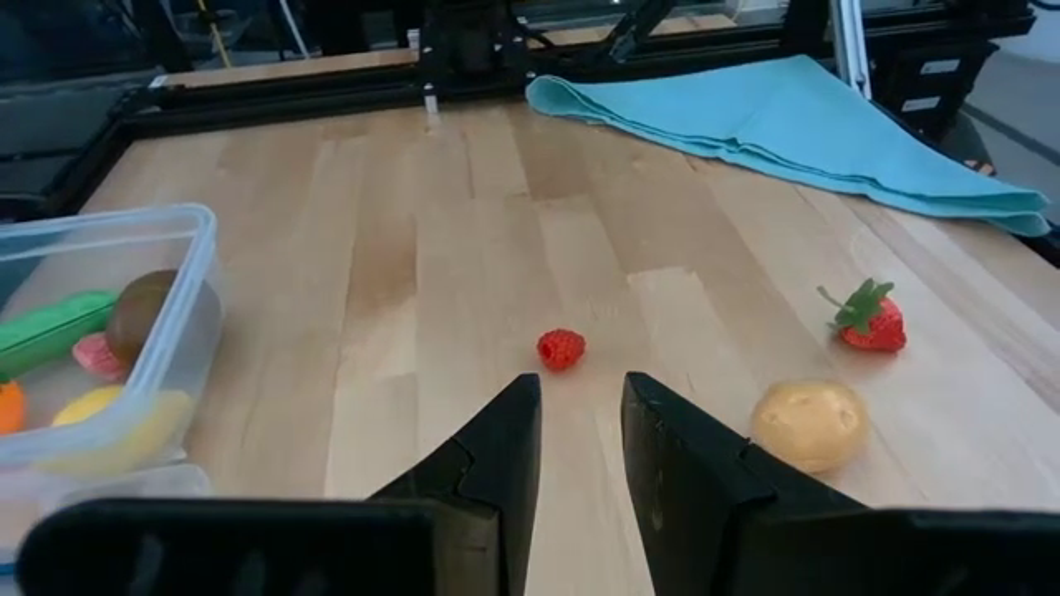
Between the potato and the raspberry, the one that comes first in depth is the potato.
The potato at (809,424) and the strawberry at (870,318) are 9.3 centimeters apart.
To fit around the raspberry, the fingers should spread 2.7 centimeters.
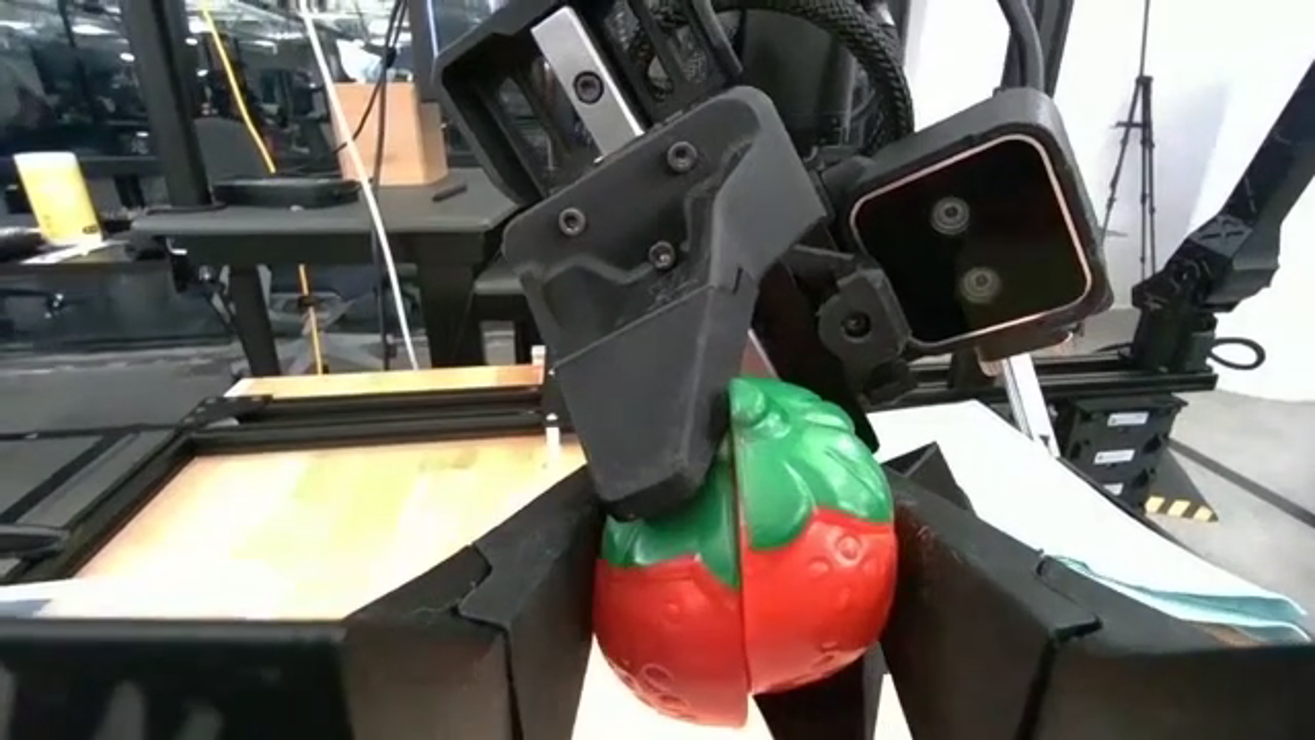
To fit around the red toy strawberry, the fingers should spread 2.8 centimeters.
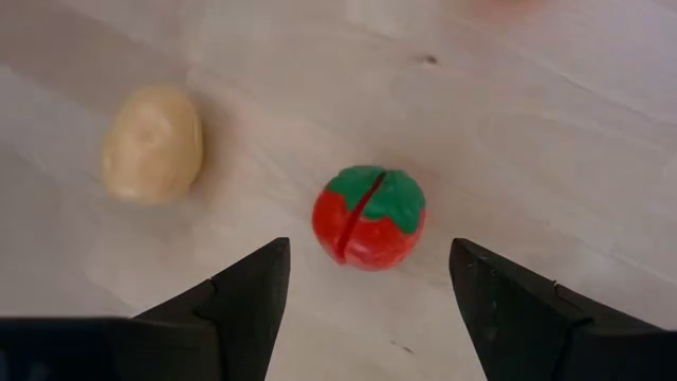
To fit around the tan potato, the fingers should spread 4.5 centimeters.
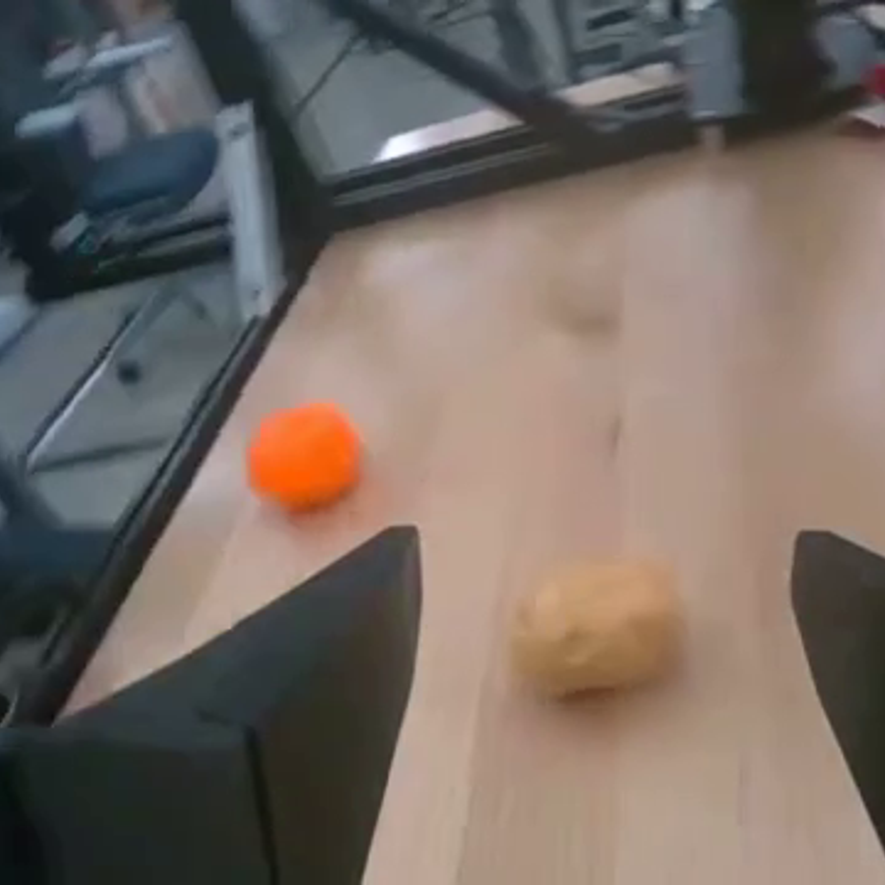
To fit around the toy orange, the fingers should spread 5.3 centimeters.
